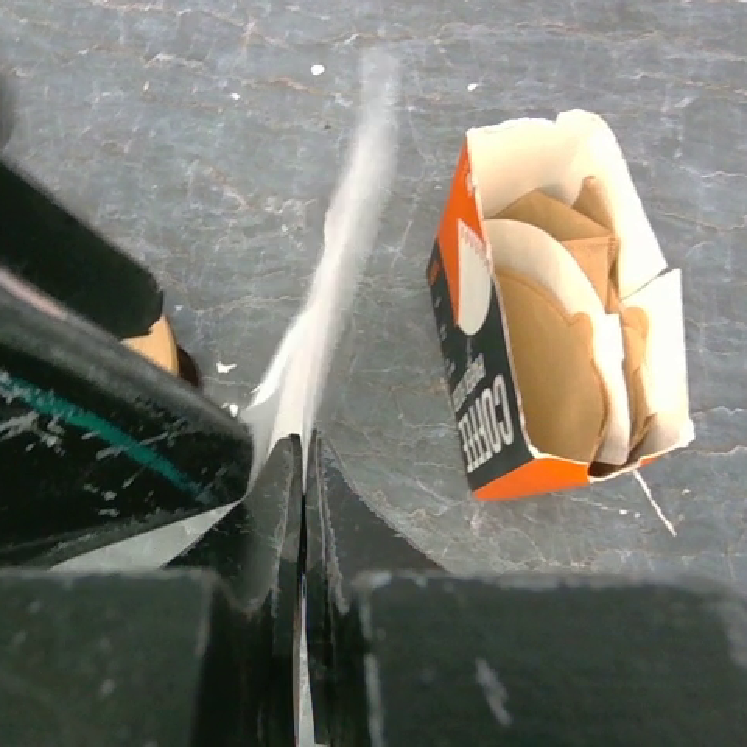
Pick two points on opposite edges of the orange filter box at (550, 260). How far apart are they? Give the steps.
Physical span ≈ 14.7 cm
Edges: (523, 118), (593, 481)
Apparent span = √((593 − 523)² + (481 − 118)²) = 370 px
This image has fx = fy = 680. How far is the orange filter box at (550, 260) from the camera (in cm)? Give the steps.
Distance from the camera = focal length × physical span / apparent span = 680 × 14.7 / 370 = 27.0 cm
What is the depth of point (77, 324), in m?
0.08
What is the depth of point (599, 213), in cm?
27.7
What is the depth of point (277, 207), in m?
0.41
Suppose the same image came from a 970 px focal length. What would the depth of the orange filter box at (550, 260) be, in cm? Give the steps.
Distance from the camera = focal length × physical span / apparent span = 970 × 14.7 / 370 = 38.5 cm
